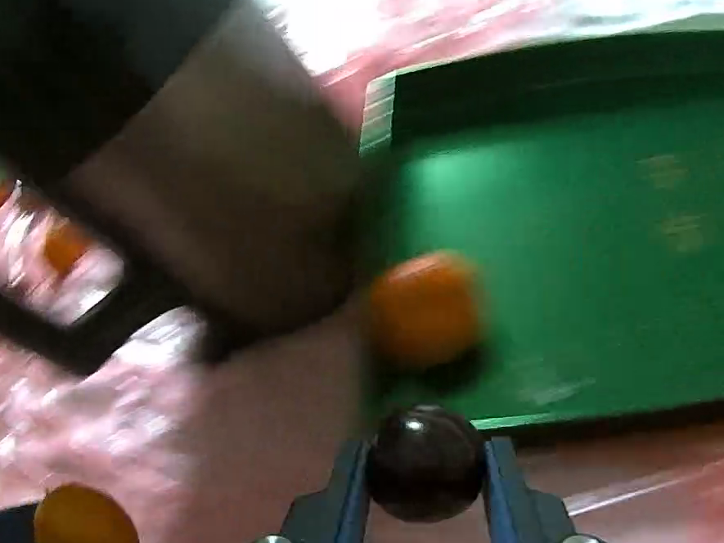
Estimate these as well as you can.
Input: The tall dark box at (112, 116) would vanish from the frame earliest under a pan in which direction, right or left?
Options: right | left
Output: right
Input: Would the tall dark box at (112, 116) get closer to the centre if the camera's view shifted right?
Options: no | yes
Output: no
